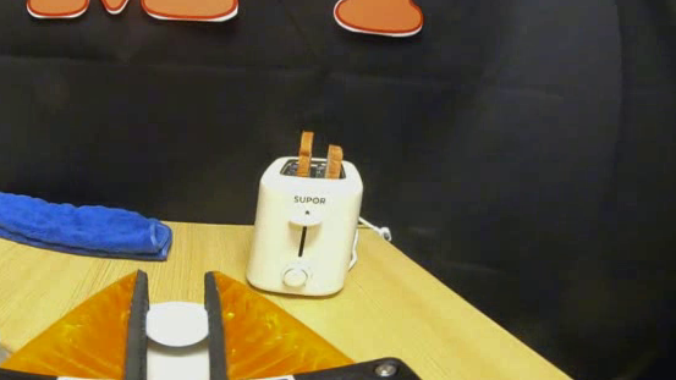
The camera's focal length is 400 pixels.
For the point at (479, 132) versus the blue folded cloth at (60, 224), the deeper object is the point at (479, 132).
Seen from the camera, the cream toaster at (302, 227) lies at a depth of 17.0 inches.
The picture puts the point at (330, 296) at a depth of 18.8 inches.
The blue folded cloth at (60, 224) lies at a distance from the cream toaster at (302, 227) of about 14.9 inches.
Measured from the camera, the closer of the point at (377, 93) and the point at (293, 286) is the point at (293, 286).
The distance from the camera to the point at (276, 94) is 22.9 inches.
